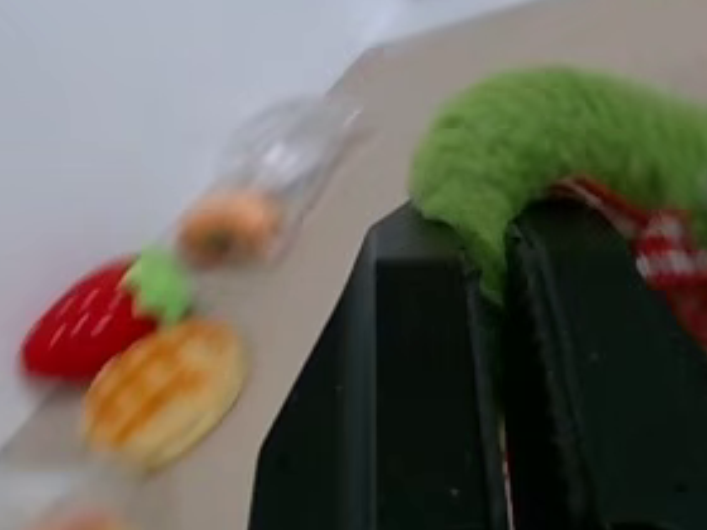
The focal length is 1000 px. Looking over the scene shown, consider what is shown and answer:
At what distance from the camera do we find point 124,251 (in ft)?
2.313

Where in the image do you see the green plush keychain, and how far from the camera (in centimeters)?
[660,165], 9.7 centimeters

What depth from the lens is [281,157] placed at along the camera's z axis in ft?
2.245

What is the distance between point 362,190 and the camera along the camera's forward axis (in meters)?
0.658

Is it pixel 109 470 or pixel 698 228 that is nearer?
pixel 698 228

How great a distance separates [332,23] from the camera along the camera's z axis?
86.3 cm

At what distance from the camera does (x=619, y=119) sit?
94mm

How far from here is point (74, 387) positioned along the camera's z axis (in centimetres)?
61.2

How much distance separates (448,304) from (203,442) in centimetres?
45.0

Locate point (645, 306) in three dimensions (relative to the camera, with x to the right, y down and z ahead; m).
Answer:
(0.021, 0.003, 0.071)

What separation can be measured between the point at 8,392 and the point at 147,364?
16.0cm

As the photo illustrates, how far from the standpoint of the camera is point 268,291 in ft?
1.999

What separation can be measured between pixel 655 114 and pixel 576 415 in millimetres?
44

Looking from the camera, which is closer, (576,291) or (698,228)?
(576,291)

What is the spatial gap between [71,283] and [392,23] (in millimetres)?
422

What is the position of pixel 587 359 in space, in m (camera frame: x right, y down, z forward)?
(0.016, 0.006, 0.068)

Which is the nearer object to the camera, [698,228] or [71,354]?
[698,228]

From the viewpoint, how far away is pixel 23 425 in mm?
641
